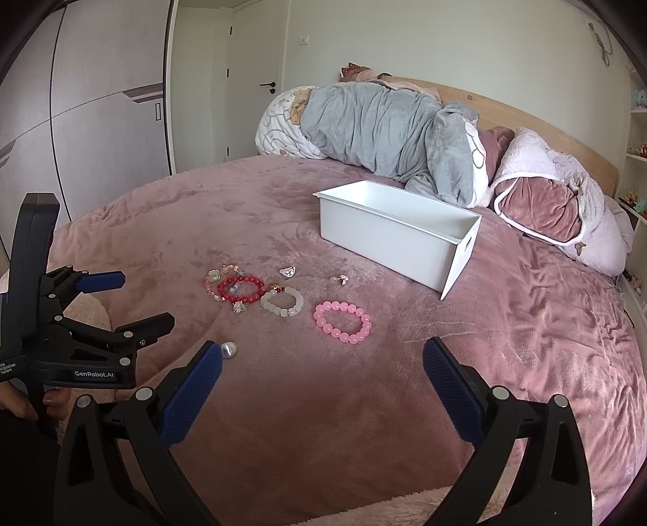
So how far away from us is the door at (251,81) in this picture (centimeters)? About 182.5 centimeters.
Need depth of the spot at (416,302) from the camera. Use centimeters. About 35.7 centimeters.
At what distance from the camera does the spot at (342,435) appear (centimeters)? About 20.1 centimeters.
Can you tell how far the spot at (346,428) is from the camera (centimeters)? About 20.6 centimeters.
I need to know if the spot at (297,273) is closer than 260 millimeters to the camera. No.
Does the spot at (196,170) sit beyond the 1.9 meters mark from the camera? No.
